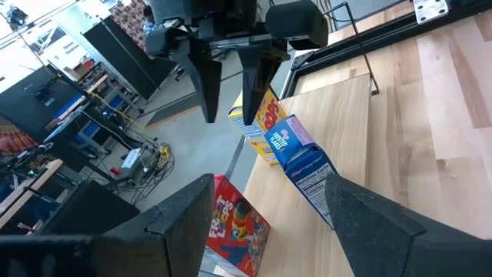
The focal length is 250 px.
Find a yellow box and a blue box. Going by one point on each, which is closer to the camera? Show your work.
Yellow box: pixel (270, 114), depth: about 39.0 cm
Blue box: pixel (304, 161), depth: about 22.6 cm
Comparison: 22.6 < 39.0
Closer: blue box
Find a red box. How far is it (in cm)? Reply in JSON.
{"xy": [240, 227], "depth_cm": 29.2}
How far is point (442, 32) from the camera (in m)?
0.473
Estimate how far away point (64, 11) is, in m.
4.380
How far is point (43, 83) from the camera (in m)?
2.488
